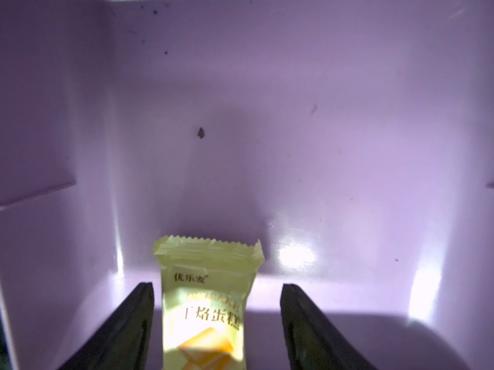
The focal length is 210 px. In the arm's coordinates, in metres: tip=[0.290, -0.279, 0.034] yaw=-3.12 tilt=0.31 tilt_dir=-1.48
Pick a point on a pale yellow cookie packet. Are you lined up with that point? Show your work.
Pale yellow cookie packet: pixel (206, 289)
Where the gripper would land: (218, 292)
Error right in the picture ≈ -0.006 m
Error up in the picture ≈ 0.001 m
Picture right, in the arm's axes = (cos(yaw), sin(yaw)) = (cos(-3.12), sin(-3.12)) = (-1.000, -0.022)
Picture up, in the arm's axes = (-sin(yaw), cos(yaw)) = (0.022, -1.000)
Move = error right × picture right + error up × picture up = -0.006 × (-1.000, -0.022) + 0.001 × (0.022, -1.000) = (0.006, -0.001) m
Target = tip + move = (0.290, -0.279) + (0.006, -0.001) = (0.296, -0.280) m
Distance to move = √(0.006² + (-0.001)²) = 0.006 m
Lined up (within 0.02 m)? 0.006 < 0.02, so yes
